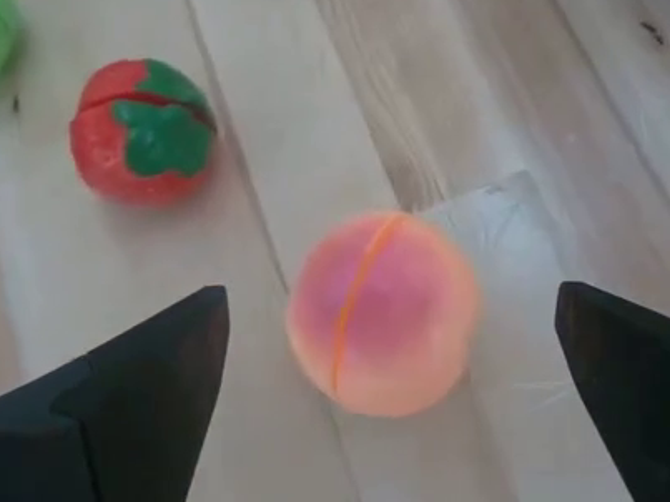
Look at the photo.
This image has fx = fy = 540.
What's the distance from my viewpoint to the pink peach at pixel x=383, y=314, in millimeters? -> 127
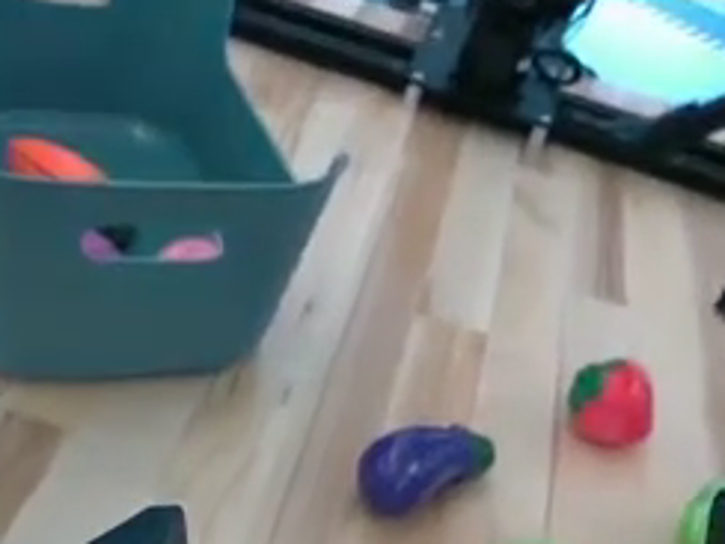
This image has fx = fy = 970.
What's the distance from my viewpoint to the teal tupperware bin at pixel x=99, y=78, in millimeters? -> 608
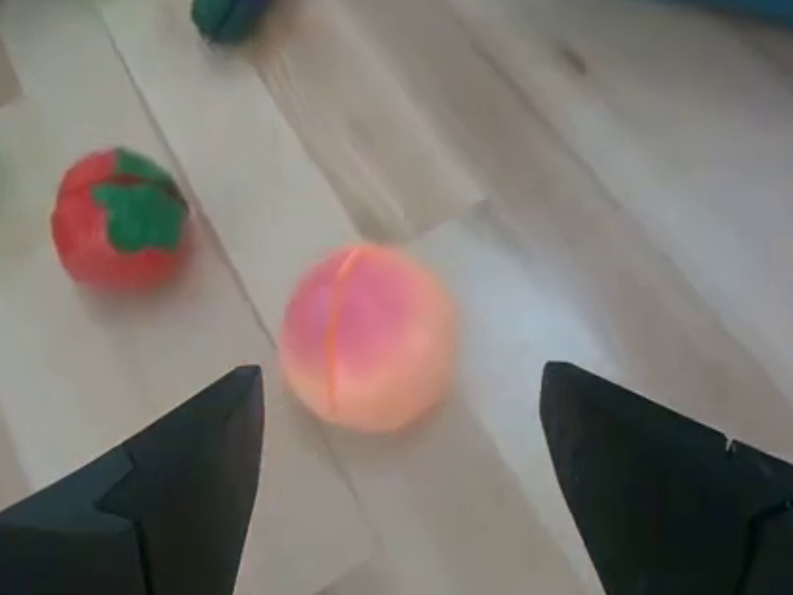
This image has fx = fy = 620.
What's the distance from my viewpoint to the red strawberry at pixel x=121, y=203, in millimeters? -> 190
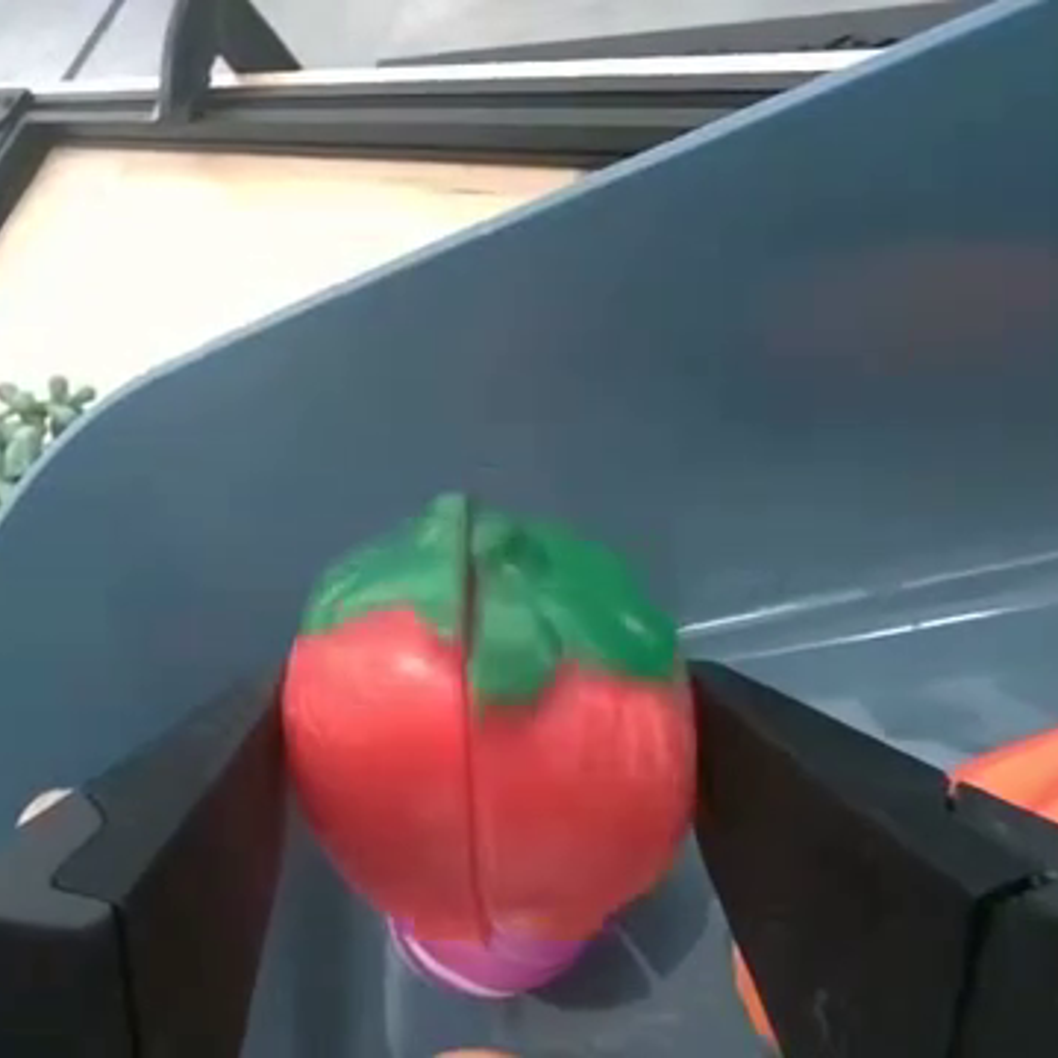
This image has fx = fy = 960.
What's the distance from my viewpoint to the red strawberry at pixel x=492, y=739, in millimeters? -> 84
